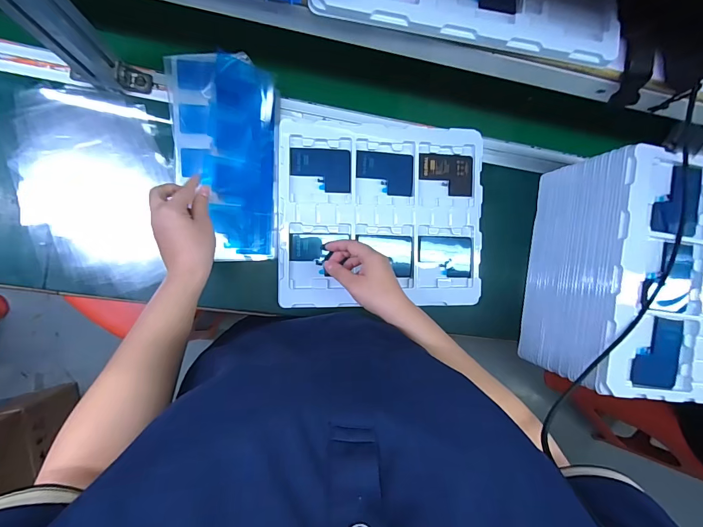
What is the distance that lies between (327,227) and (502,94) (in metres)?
0.41

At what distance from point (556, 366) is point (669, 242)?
219mm

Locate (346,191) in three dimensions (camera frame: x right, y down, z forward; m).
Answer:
(-0.007, -0.111, 0.561)

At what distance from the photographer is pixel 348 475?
0.639 ft

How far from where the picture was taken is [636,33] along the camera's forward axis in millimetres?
385

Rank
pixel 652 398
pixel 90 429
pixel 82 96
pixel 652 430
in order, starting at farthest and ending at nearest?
1. pixel 652 430
2. pixel 82 96
3. pixel 652 398
4. pixel 90 429

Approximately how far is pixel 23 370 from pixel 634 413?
1.88m

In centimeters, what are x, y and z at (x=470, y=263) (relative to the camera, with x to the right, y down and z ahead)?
(19.2, 0.0, 59.2)

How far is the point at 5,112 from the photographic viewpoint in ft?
1.67

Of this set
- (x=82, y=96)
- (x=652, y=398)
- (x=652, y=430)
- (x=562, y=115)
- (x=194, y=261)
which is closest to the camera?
(x=194, y=261)

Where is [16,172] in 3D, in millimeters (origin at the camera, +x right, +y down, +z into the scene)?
(-463, -126, 511)

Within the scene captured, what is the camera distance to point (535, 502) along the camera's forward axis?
20.0cm

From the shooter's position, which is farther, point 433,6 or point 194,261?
point 194,261

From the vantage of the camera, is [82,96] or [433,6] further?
[82,96]

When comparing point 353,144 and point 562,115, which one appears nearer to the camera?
point 353,144

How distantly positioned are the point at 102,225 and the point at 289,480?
572 mm

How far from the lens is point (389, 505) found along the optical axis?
0.18 meters

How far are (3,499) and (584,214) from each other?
665 millimetres

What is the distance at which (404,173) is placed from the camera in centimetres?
57.7

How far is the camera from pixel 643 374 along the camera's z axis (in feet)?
1.54

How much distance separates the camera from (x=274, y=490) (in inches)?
7.16

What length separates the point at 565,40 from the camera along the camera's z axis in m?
0.38

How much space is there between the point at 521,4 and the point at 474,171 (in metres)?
0.25
